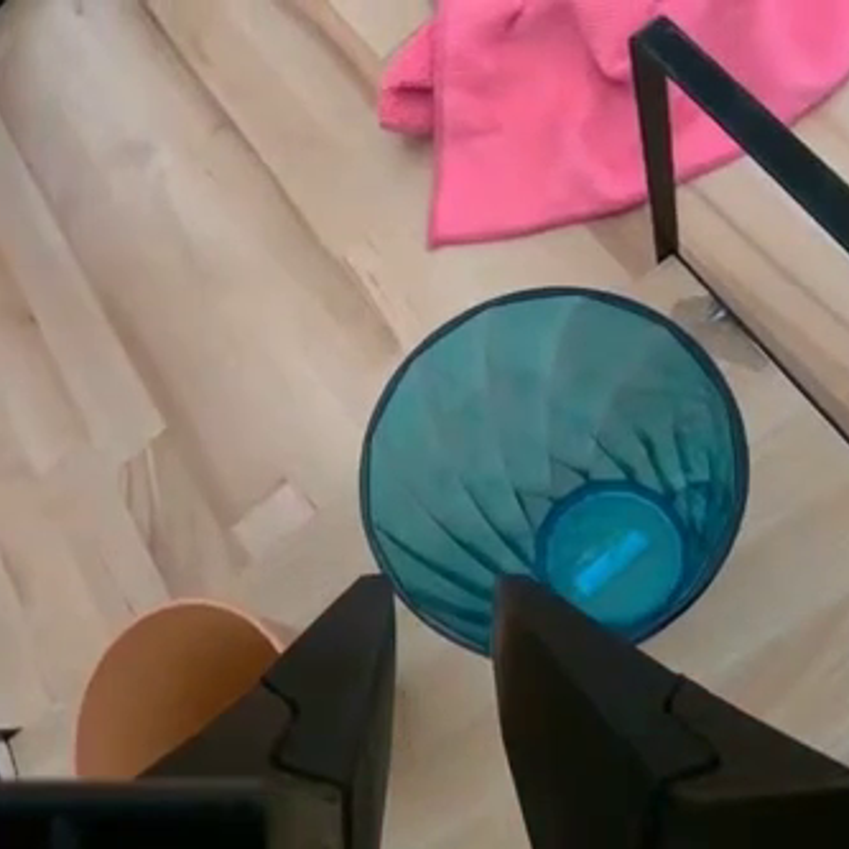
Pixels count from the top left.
- After rotating the photo 90 degrees counterclockwise, is the orange-brown cup seen at (x=192, y=653) lower or higher than the teal tumbler seen at (x=480, y=460)?
- lower
- Turn the picture a quarter turn clockwise: would the teal tumbler seen at (x=480, y=460) be above or below the orange-brown cup seen at (x=192, y=653)?
- below
